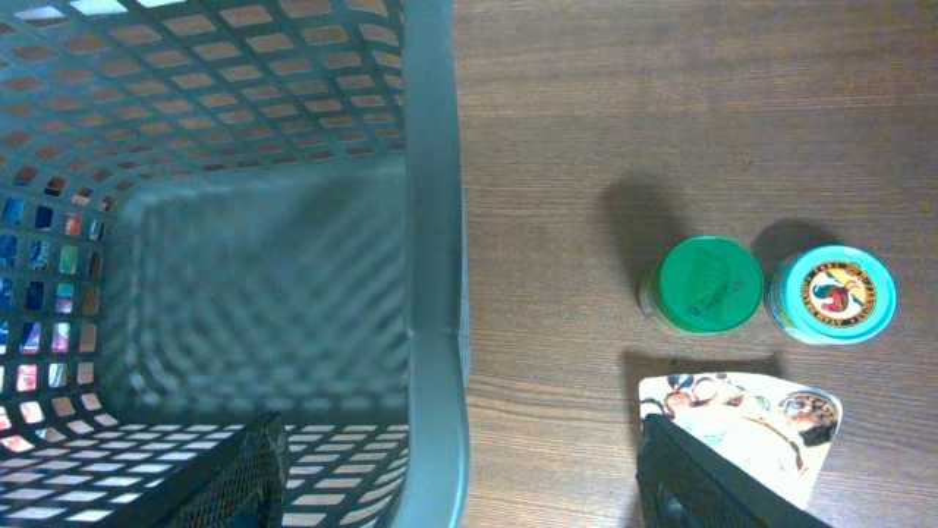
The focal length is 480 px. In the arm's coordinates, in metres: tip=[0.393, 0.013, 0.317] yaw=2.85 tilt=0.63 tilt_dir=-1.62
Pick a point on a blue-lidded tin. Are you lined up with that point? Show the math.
Blue-lidded tin: at (831, 295)
Spot straight below the gripper: (530, 371)
Gap right in the image ≈ 0.224 m
Gap up in the image ≈ 0.059 m
Image right, in the arm's axes = (cos(yaw), sin(yaw)) = (cos(2.85), sin(2.85)) = (-0.958, 0.287)
Image up, in the arm's axes = (-sin(yaw), cos(yaw)) = (-0.287, -0.958)
Move = gap right · image right + gap up · image up = 0.224 · (-0.958, 0.287) + 0.059 · (-0.287, -0.958) = (-0.232, 0.008) m
Goal = tip + move = (0.393, 0.013) + (-0.232, 0.008) = (0.161, 0.021) m
Distance to move = √((-0.232)² + 0.008²) = 0.232 m
Lined up (within 0.02 m)? 0.232 ≥ 0.02, so no
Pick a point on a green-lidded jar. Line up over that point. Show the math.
Green-lidded jar: at (701, 288)
Spot straight below the gripper: (530, 371)
Gap right in the image ≈ 0.118 m
Gap up in the image ≈ 0.059 m
Image right, in the arm's axes = (cos(yaw), sin(yaw)) = (cos(2.85), sin(2.85)) = (-0.958, 0.287)
Image up, in the arm's axes = (-sin(yaw), cos(yaw)) = (-0.287, -0.958)
Move = gap right · image right + gap up · image up = 0.118 · (-0.958, 0.287) + 0.059 · (-0.287, -0.958) = (-0.130, -0.023) m
Goal = tip + move = (0.393, 0.013) + (-0.130, -0.023) = (0.263, -0.010) m
Distance to move = √((-0.130)² + (-0.023)²) = 0.132 m
Already lined up (within 0.02 m)? 0.132 ≥ 0.02, so no
